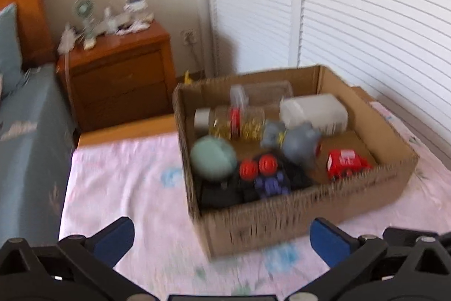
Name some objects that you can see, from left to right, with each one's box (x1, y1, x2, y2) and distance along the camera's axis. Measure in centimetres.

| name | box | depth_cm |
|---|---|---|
| wooden nightstand | [57, 21, 176, 131] | 105.2 |
| clear plastic bottle | [104, 7, 118, 35] | 105.6 |
| cardboard box | [174, 66, 418, 258] | 23.6 |
| light green round object | [190, 136, 238, 182] | 30.5 |
| clear plastic container | [194, 106, 265, 141] | 35.0 |
| clear plastic container | [230, 81, 293, 109] | 39.4 |
| gray plush toy | [260, 120, 322, 170] | 31.0 |
| white plastic bottle | [280, 94, 348, 136] | 34.9 |
| red toy car | [327, 149, 371, 181] | 29.5 |

